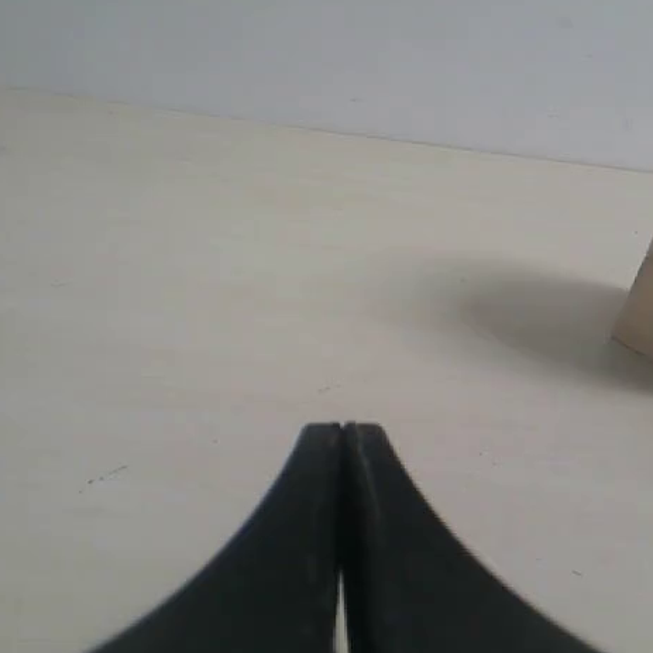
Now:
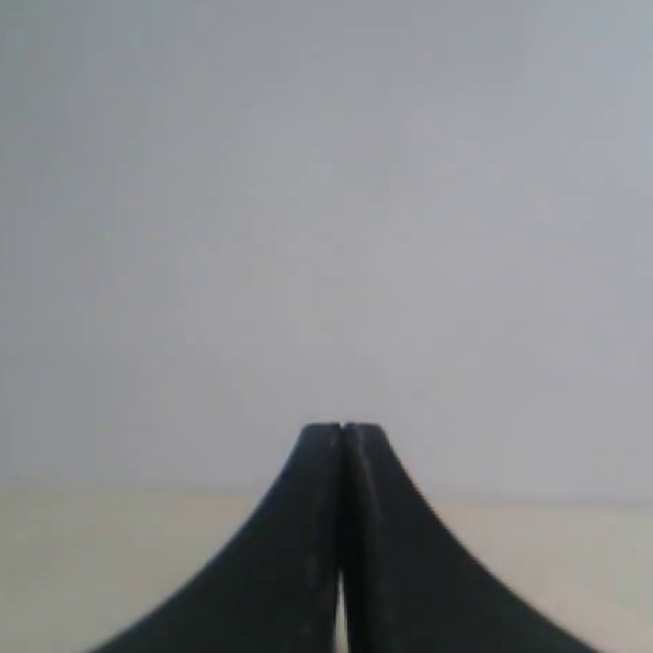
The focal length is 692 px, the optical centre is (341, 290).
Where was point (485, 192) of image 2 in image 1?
out of view
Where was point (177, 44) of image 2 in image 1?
out of view
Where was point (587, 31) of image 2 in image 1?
out of view
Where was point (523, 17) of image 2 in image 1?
out of view
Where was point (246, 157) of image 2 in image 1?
out of view
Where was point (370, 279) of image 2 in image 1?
out of view
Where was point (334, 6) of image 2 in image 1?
out of view
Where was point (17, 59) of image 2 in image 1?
out of view
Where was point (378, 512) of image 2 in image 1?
on the gripper
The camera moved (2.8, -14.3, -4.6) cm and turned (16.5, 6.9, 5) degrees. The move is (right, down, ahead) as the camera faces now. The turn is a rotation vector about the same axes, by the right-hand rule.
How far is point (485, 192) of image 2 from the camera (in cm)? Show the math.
Match in image 1: out of view, so can't triangulate
Depth ≈ 57.0 cm
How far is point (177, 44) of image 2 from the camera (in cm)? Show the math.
Match in image 1: out of view, so can't triangulate
Depth ≈ 53.1 cm
